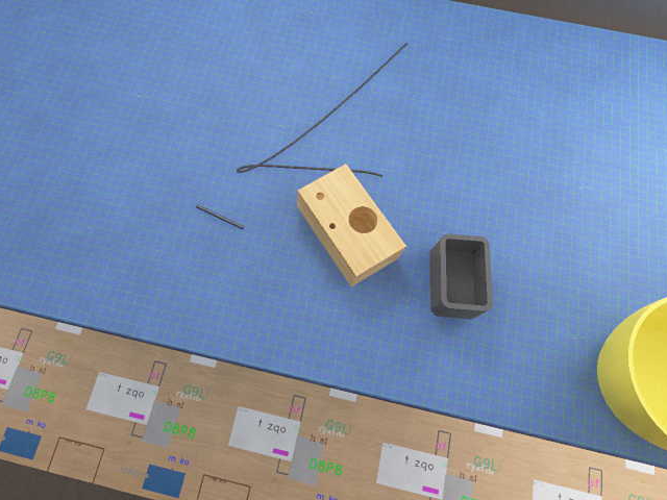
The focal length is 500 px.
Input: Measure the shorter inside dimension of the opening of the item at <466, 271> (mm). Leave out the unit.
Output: 53
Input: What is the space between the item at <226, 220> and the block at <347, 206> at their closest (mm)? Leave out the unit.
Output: 85
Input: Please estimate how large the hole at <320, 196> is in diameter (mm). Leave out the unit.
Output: 12
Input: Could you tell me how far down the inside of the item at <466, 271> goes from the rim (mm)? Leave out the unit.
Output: 45
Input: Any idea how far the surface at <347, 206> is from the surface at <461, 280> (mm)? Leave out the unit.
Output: 193
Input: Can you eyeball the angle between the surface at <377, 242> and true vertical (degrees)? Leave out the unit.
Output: 90
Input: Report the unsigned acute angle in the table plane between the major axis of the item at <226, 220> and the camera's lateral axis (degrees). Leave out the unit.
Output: 25
